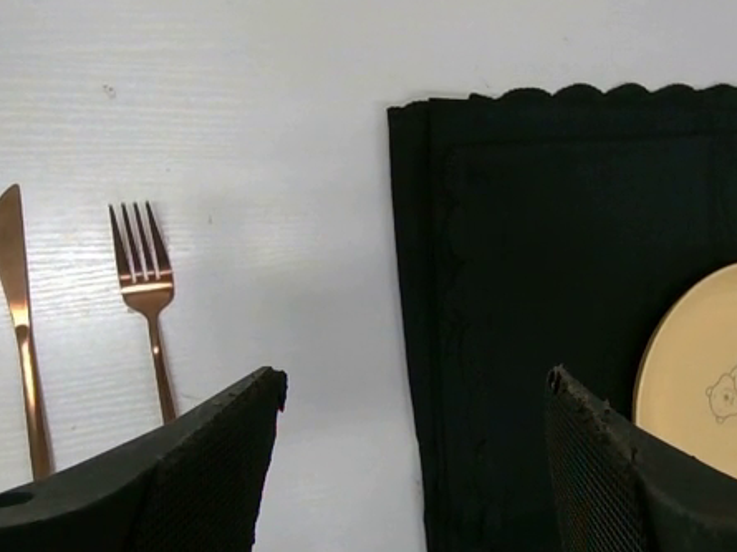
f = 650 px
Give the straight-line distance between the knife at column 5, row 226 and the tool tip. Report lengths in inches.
11.2 inches
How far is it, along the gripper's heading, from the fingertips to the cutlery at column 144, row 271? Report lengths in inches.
6.0 inches
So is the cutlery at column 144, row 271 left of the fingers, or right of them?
Left
